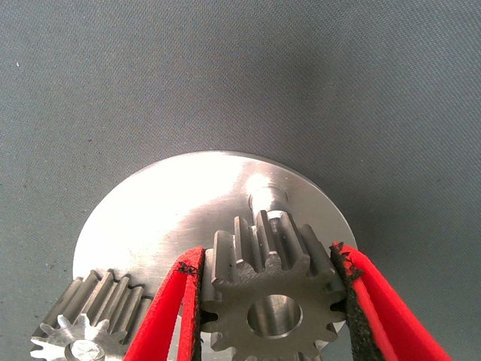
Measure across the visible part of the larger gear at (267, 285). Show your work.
True span ≈ 3.9 cm
Opposite edges: (202, 285), (343, 285)
Span in the image = 343 − 202 = 141 px
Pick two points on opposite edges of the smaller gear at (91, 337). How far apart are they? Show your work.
True span ≈ 3.5 cm
Opposite edges: (32, 337), (124, 337)
Span in the image = 124 − 32 = 92 px
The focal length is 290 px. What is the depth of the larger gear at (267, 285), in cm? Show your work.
Depth = focal length × true span ÷ span in the image = 290 × 3.9 ÷ 141 = 8.0 cm
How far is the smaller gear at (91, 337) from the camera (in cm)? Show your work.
Depth = focal length × true span ÷ span in the image = 290 × 3.5 ÷ 92 = 11.0 cm
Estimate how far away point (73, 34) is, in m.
0.108
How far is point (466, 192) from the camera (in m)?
0.137
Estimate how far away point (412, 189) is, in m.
0.135
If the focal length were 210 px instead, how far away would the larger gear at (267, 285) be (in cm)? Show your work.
Depth = focal length × true span ÷ span in the image = 210 × 3.9 ÷ 141 = 5.8 cm
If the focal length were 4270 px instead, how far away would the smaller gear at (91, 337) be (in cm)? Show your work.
Depth = focal length × true span ÷ span in the image = 4270 × 3.5 ÷ 92 = 162.4 cm
